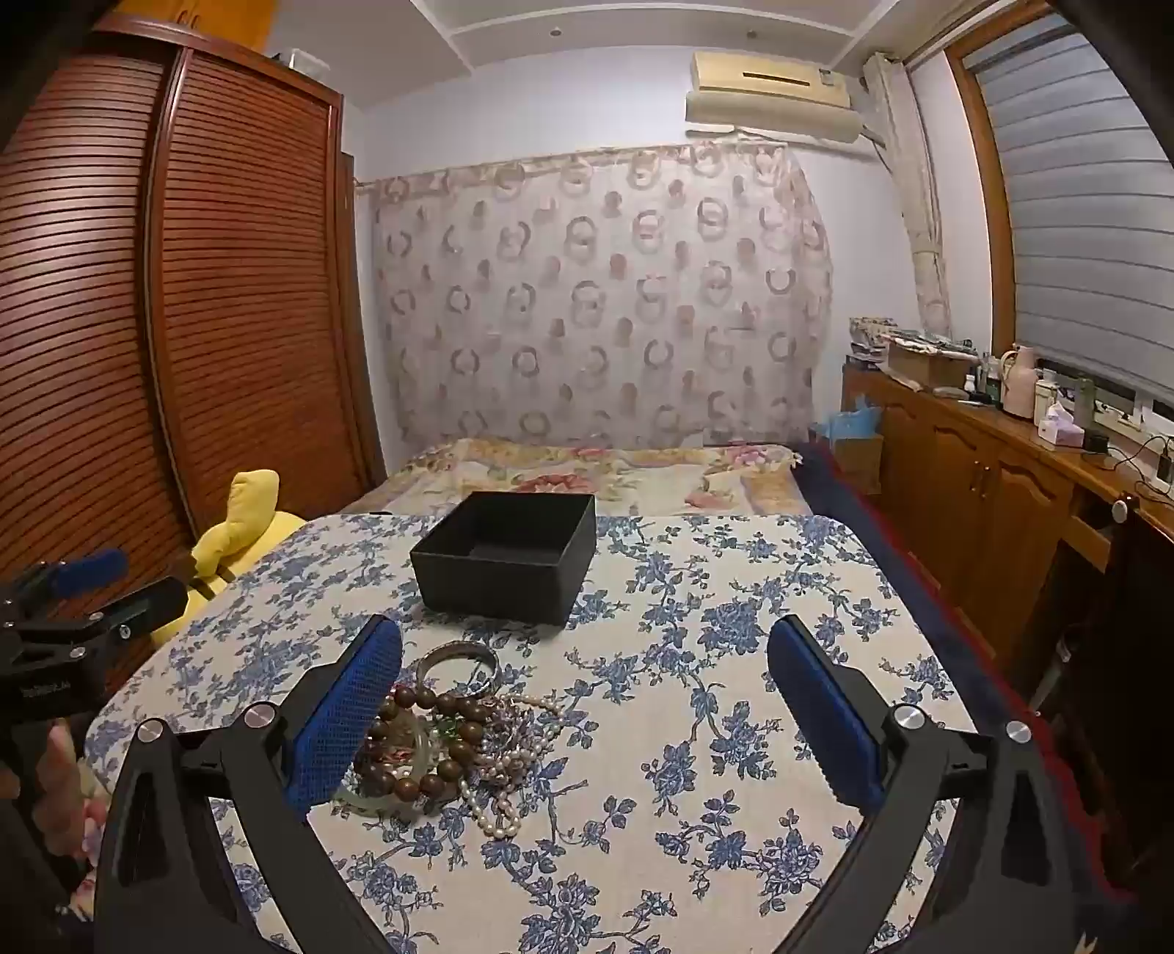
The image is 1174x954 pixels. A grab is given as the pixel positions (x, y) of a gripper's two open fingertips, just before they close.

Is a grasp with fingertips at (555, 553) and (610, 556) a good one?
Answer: Yes

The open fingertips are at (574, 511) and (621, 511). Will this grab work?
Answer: No

